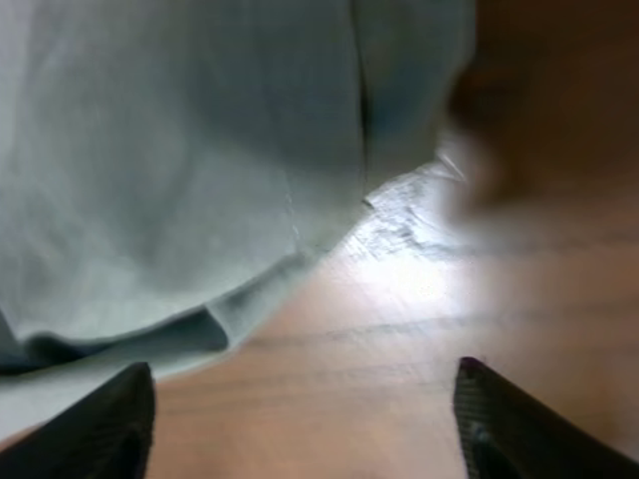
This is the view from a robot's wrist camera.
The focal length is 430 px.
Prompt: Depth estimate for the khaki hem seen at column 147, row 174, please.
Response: 0.124 metres

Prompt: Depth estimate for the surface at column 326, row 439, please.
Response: 0.179 metres

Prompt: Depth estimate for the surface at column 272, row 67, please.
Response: 0.104 metres

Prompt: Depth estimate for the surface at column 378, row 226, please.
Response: 0.124 metres

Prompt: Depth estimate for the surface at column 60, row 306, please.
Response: 0.151 metres

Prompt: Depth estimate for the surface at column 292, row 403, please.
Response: 0.172 metres

